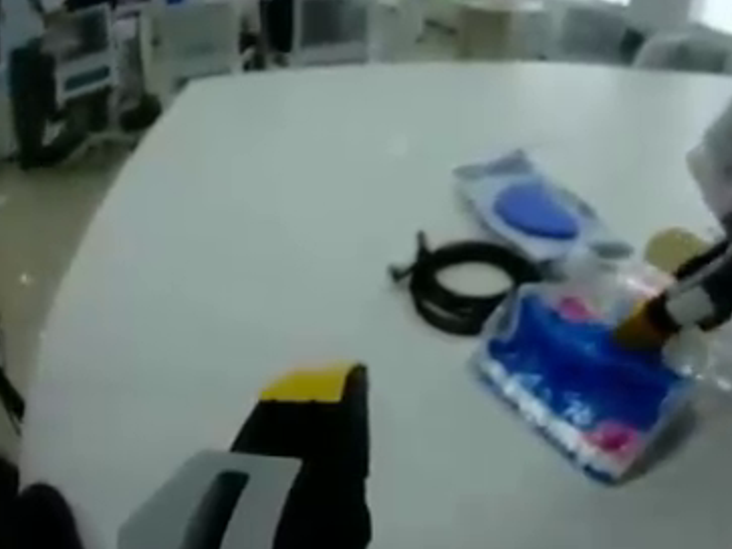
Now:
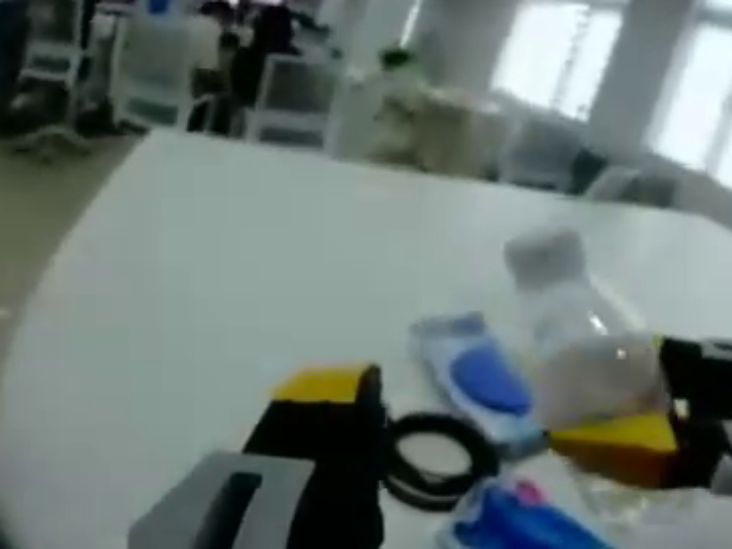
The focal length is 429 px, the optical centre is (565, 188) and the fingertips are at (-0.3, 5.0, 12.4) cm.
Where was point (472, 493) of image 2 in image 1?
[509, 302]
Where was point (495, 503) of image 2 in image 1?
[534, 316]
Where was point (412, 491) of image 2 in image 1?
[450, 317]
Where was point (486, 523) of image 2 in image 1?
[524, 338]
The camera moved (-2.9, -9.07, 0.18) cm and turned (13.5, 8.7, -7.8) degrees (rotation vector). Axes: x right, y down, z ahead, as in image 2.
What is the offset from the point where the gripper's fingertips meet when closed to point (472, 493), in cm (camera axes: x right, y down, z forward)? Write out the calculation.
In image 1: (509, 302)
Lens distortion: too large to triangulate
Depth by eye ≈ 25.6 cm
Right of the camera ≈ -7.0 cm
Down from the camera ≈ 22.8 cm
Offset = (right, down, depth) − fingertips = (-7.0, 22.8, 25.6) − (-0.3, 5.0, 12.4) = (-6.7, 17.8, 13.2) cm
Is that point where the fingertips would close? no
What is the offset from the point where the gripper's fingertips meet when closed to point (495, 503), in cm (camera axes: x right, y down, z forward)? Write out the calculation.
In image 1: (534, 316)
Lens distortion: too large to triangulate
Depth by eye ≈ 25.4 cm
Right of the camera ≈ -5.3 cm
Down from the camera ≈ 23.5 cm
Offset = (right, down, depth) − fingertips = (-5.3, 23.5, 25.4) − (-0.3, 5.0, 12.4) = (-5.0, 18.5, 13.0) cm
Is that point where the fingertips would close? no
